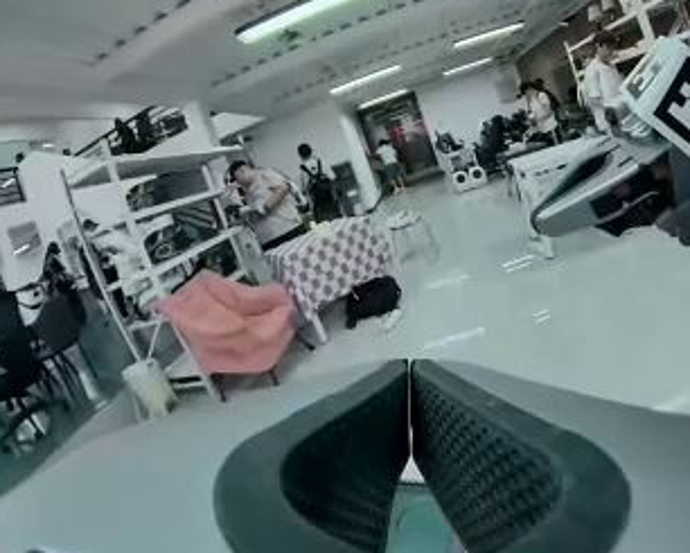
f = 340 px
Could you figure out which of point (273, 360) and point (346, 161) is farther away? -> point (346, 161)
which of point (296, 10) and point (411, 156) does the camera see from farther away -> point (411, 156)
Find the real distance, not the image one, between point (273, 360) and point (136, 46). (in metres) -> 3.09
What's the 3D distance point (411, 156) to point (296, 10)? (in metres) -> 3.72
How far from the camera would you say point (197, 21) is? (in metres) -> 2.43
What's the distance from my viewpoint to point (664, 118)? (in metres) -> 0.15
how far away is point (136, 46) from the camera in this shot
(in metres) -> 2.62
